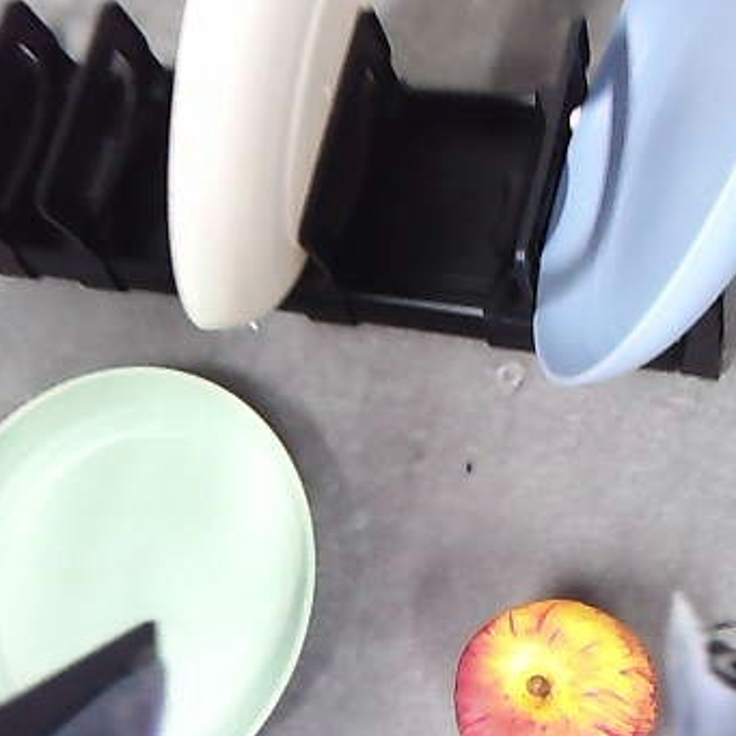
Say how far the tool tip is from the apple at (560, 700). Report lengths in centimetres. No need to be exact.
~21 centimetres.
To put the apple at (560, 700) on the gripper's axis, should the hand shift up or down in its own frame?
Down.
